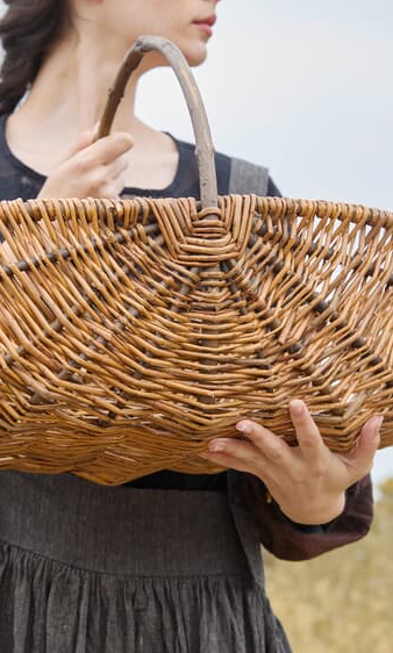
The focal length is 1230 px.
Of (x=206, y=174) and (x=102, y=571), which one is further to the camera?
(x=102, y=571)

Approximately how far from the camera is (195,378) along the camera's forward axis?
33.3 inches

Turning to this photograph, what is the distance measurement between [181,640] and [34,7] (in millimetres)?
714

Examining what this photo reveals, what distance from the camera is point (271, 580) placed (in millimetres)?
3351

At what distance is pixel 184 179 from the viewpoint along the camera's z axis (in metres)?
1.34

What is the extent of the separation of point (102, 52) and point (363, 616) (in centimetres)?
214

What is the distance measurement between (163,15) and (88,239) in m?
0.50

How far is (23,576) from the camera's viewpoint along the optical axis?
1111 millimetres

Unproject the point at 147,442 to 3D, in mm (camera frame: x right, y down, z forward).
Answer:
(-35, 83, 884)

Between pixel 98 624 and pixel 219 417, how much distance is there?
0.34 meters

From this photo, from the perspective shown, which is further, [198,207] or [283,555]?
[283,555]

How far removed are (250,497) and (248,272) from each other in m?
0.36

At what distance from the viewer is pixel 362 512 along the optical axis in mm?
1232

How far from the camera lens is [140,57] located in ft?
3.76

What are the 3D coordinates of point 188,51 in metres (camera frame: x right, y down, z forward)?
(-0.01, -0.28, 1.28)

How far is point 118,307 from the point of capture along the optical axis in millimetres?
849

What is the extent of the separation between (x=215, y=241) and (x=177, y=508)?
0.35m

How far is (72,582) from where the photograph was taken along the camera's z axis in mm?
1103

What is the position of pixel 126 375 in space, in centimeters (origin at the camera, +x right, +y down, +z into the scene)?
(-5, 3, 83)

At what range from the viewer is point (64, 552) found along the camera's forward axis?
111cm
